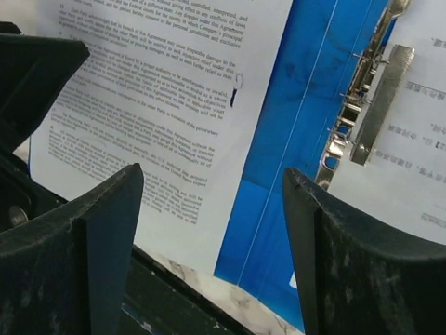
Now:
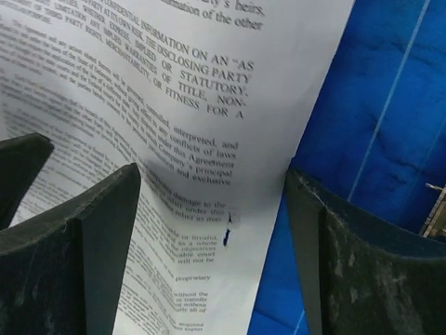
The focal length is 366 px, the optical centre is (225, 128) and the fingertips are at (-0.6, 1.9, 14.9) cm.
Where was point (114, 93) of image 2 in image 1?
[156, 6]
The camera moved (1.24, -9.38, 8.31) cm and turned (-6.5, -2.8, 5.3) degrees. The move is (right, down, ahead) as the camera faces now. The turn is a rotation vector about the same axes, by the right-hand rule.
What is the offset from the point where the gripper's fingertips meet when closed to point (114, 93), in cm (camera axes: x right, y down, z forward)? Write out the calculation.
In image 1: (156, 6)
Lens distortion: small
Without the rotation = (156, 6) rotated by (6.5, 2.8, -5.3) degrees = (158, -34)
Disparity in y = -34 - 93 = -127 px
Pixels from centre = -34 - 128 = -162 px
Depth = (focal length · move down - pixels from centre · move ahead) / disparity = (366 · (-9.38) - (-162) · 8.31) / (-127) = (-3433.08 - (-1346.22)) / (-127) = -2086.86 / (-127) = 16.4 cm
Right of the camera = (x - centre x) · depth / focal length = (114 - 225) · 16.4 / 366 = -5.0 cm
Down from the camera = (y - centre y) · depth / focal length = (93 - 128) · 16.4 / 366 = -1.6 cm
Offset = (right, down, depth) - fingertips = (-5.0, -1.6, 16.4) - (-0.6, 1.9, 14.9) = (-4.4, -3.5, 1.5) cm
Between the fingers? no
